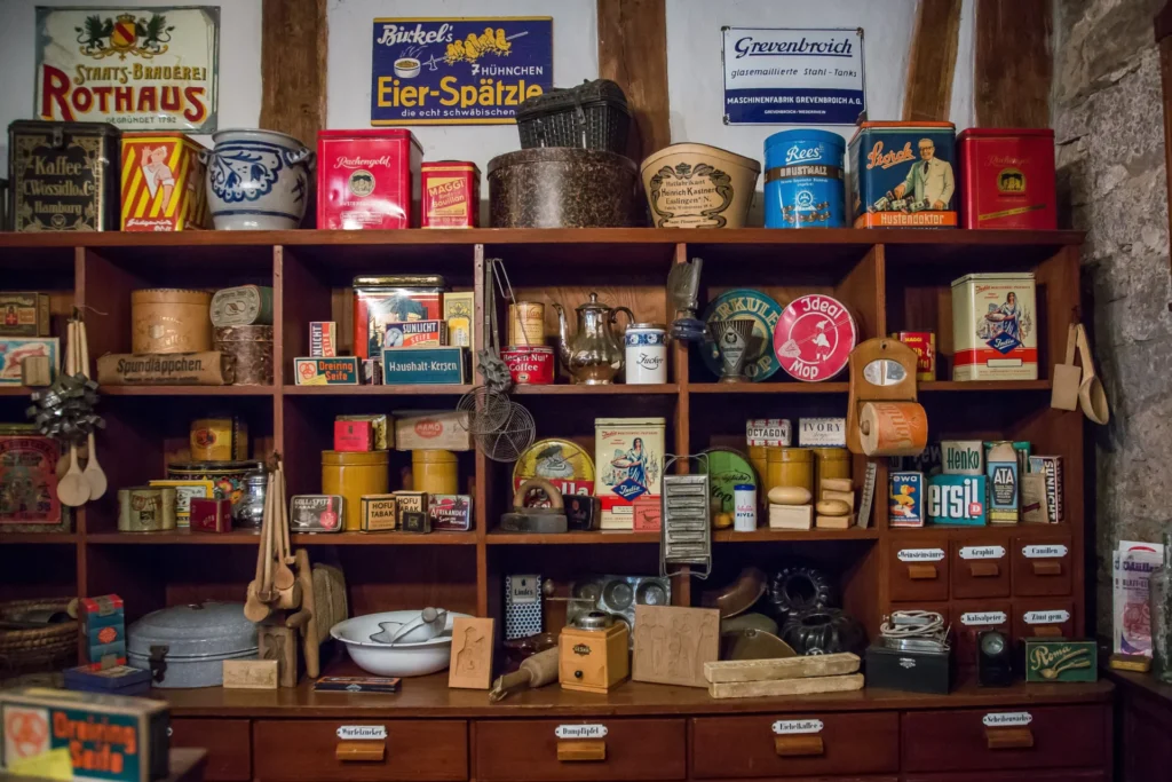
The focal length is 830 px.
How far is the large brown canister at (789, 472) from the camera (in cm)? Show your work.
Endpoints: (765, 469), (813, 469)
Real span ≈ 15.4 cm
Span in pixels = 813 - 765 = 48 px
Distance = focal length * real span / span in pixels = 830 * 15.4 / 48 = 266.3 cm
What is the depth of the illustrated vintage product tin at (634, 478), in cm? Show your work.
Endpoints: (629, 417), (629, 530)
Real span ≈ 36.4 cm
Span in pixels = 530 - 417 = 113 px
Distance = focal length * real span / span in pixels = 830 * 36.4 / 113 = 267.4 cm
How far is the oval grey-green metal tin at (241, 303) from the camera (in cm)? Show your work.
Endpoints: (209, 307), (273, 303)
Real span ≈ 20.5 cm
Span in pixels = sqrt((273 - 209)^2 + (307 - 303)^2) = 64 px
Distance = focal length * real span / span in pixels = 830 * 20.5 / 64 = 265.9 cm
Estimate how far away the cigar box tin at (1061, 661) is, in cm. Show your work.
Endpoints: (1024, 661), (1097, 661)
Real span ≈ 21.3 cm
Span in pixels = 1097 - 1024 = 73 px
Distance = focal length * real span / span in pixels = 830 * 21.3 / 73 = 242.2 cm
